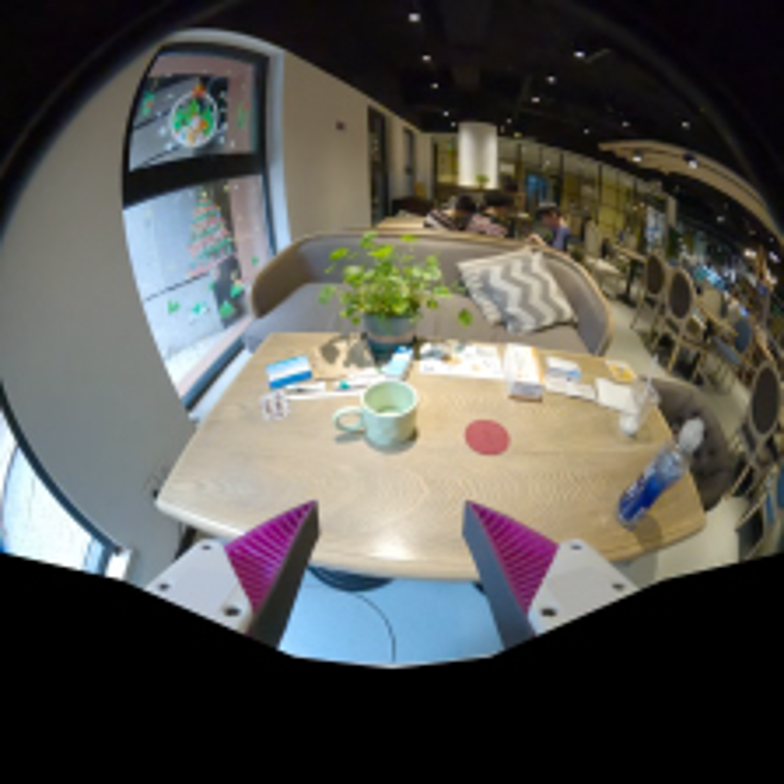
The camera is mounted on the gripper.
<question>Suppose the green mug and the grey zigzag-patterned cushion at (530, 299) traded containers that were each made to measure. Which would end up with spare room, the green mug or the grey zigzag-patterned cushion at (530, 299)?</question>
<answer>the green mug</answer>
<question>The grey zigzag-patterned cushion at (530, 299) gets reached by a sideways scan starting at the image centre if the scan goes which way, right or left?</question>
<answer>right</answer>
